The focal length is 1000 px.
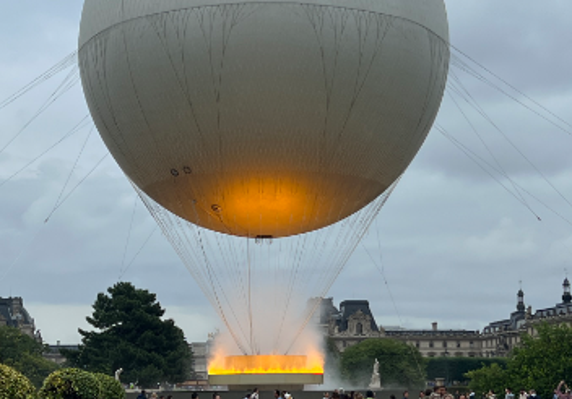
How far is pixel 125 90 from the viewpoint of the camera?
28.4 m

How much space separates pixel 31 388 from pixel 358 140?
16.2 metres

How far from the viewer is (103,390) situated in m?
21.2

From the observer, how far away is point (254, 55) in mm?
26554

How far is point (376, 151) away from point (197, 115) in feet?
18.6

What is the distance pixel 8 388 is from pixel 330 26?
15457mm

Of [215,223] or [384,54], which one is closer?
[384,54]

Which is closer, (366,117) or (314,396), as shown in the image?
(366,117)

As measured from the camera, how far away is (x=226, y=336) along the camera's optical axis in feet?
129

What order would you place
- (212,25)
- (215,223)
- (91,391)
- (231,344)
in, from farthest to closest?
(231,344) → (215,223) → (212,25) → (91,391)

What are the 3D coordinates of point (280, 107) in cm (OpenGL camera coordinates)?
(-16, 251, -2738)

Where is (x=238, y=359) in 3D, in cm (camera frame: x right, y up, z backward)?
(-181, -600, -3807)

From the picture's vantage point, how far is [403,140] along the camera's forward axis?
1202 inches

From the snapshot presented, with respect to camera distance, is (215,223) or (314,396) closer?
(215,223)

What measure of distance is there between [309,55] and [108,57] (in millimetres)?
6053

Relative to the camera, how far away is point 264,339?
1501 inches

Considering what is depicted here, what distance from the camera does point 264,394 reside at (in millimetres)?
42307

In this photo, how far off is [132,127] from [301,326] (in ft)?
39.6

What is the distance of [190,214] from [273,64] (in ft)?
25.4

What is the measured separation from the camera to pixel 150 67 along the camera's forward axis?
2735 centimetres

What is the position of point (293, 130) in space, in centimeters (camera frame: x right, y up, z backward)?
(20, 193, -2799)

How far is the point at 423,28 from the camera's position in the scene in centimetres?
2895

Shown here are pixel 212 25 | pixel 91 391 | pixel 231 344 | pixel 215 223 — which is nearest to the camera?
pixel 91 391
